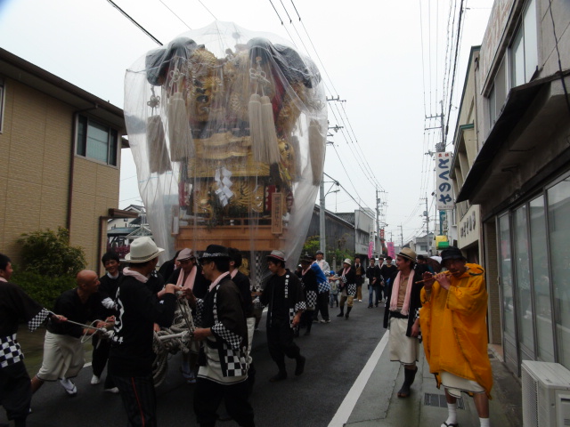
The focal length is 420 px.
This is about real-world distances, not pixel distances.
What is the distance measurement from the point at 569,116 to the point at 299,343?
258 inches

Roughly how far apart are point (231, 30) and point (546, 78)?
536 centimetres

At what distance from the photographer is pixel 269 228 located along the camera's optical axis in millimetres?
6691

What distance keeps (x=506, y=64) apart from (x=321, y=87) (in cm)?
306

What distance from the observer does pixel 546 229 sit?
4.35m

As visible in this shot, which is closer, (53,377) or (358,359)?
(53,377)

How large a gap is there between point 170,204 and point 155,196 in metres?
0.28

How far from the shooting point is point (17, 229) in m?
11.3

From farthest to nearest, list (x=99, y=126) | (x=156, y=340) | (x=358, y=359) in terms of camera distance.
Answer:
(x=99, y=126)
(x=358, y=359)
(x=156, y=340)

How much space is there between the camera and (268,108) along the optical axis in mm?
6438

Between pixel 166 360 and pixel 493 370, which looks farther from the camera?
pixel 493 370

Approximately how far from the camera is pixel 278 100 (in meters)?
6.96

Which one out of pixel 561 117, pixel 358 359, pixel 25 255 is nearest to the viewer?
pixel 561 117

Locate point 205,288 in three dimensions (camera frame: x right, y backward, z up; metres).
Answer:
(-1.08, -5.74, -1.02)

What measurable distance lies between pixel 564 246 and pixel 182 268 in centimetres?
448

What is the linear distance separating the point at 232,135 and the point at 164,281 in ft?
8.02

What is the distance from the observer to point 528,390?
315 cm

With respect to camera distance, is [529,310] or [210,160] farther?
[210,160]

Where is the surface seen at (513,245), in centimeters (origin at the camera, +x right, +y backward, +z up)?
(328, -608, -45)

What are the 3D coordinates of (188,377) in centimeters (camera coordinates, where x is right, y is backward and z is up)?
(-135, -590, -229)

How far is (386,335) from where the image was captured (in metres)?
9.41

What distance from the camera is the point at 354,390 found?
557 cm

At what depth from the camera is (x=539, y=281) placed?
4805mm
